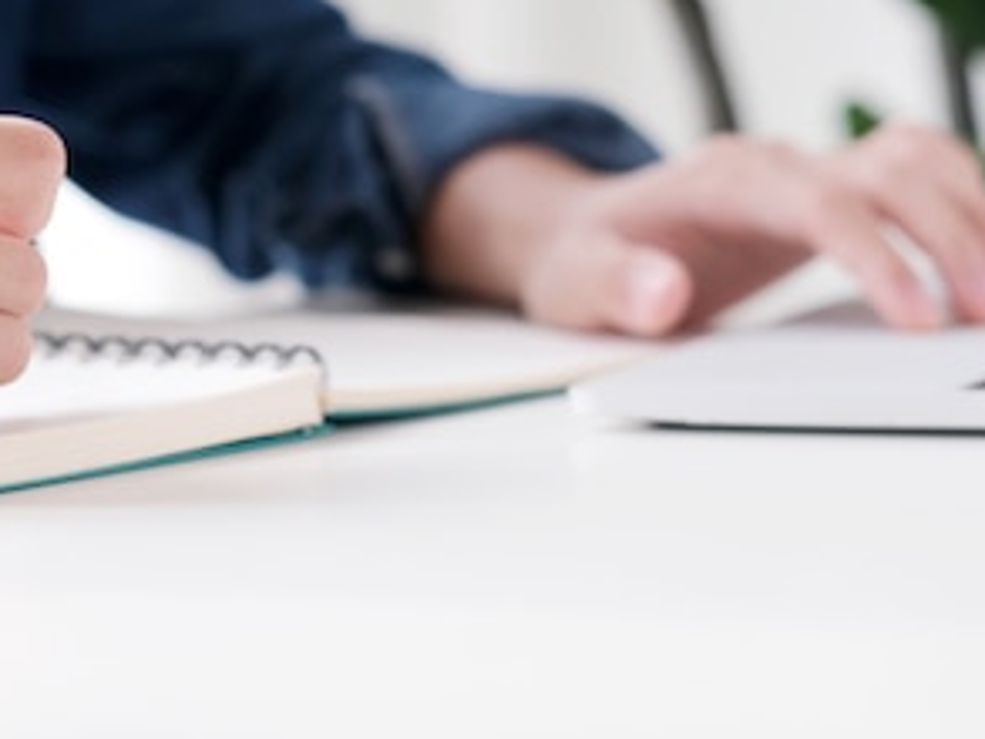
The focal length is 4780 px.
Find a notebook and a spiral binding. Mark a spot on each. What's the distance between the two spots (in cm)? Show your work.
Notebook: at (35, 418), depth ≈ 124.0 cm
Spiral binding: at (179, 347), depth ≈ 137.1 cm
Offset across the image ≈ 3.9 cm
Depth offset = 137.1 − 124.0 = 13.1 cm
Total distance = √(offset across the image² + depth offset²) = √(3.9² + 13.1²) = 13.7 cm
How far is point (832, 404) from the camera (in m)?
1.292
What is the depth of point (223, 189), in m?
1.725
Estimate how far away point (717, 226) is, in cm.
152.2
